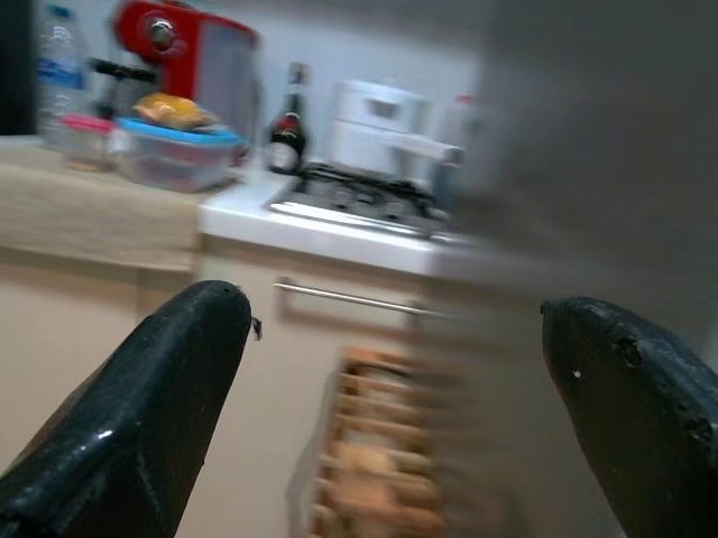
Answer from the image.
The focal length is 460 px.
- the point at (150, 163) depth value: 0.551 m
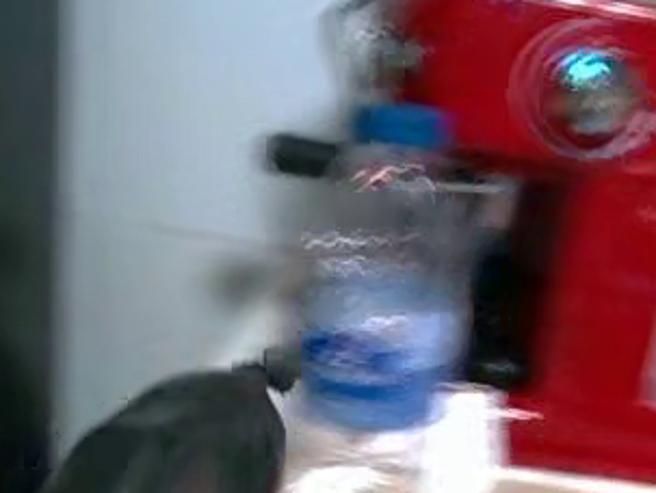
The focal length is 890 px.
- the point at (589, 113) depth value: 0.438 m
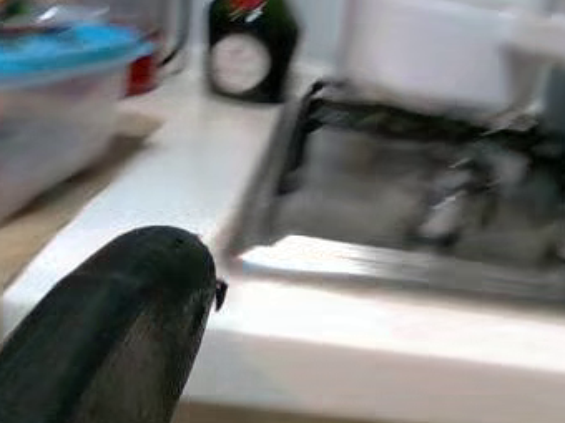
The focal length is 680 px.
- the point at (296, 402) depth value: 0.245 m
